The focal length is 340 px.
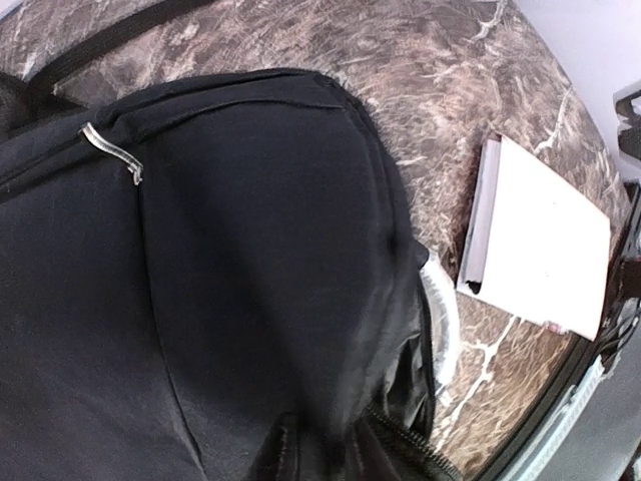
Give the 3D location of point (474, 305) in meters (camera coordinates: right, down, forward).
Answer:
(0.157, 0.061, 0.304)

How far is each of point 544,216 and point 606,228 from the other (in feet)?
0.459

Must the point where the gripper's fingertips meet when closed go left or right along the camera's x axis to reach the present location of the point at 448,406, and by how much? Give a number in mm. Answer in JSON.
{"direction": "right", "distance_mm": 131}

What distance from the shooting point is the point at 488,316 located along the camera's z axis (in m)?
0.308

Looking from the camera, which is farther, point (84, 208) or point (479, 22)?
point (479, 22)

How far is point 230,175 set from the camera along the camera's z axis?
20.7 cm

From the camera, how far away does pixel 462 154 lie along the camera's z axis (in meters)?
0.312

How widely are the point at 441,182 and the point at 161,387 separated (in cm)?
28.5

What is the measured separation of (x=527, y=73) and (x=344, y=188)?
0.360 metres

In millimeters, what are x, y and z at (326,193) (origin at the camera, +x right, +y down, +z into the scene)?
(9, -29, 209)

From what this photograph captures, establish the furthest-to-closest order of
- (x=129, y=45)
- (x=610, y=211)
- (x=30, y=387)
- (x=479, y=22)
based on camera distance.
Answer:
1. (x=610, y=211)
2. (x=479, y=22)
3. (x=129, y=45)
4. (x=30, y=387)

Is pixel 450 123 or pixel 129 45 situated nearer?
pixel 129 45

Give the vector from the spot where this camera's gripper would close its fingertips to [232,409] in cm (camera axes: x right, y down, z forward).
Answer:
(-5.2, 5.1, 10.2)

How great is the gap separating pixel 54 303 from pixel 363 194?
0.216 m

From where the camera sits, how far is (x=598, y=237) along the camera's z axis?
311mm

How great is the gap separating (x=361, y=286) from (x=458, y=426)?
0.225 metres

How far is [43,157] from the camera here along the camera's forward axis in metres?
0.181

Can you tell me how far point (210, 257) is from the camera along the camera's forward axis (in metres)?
0.203

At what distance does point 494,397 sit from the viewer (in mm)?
307

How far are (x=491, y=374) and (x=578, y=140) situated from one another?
35.2cm

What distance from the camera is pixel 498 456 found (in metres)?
0.307

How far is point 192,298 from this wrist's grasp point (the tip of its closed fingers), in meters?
0.134

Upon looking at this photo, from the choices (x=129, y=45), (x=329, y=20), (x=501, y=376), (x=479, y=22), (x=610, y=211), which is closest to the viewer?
(x=129, y=45)

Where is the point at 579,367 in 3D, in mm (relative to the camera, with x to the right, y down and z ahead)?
(366, 171, 349)

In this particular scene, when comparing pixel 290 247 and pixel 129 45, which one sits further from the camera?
pixel 129 45

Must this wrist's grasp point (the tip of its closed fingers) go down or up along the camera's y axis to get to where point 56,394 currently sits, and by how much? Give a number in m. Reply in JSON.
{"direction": "down", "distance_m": 0.054}

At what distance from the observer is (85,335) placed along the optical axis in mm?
187
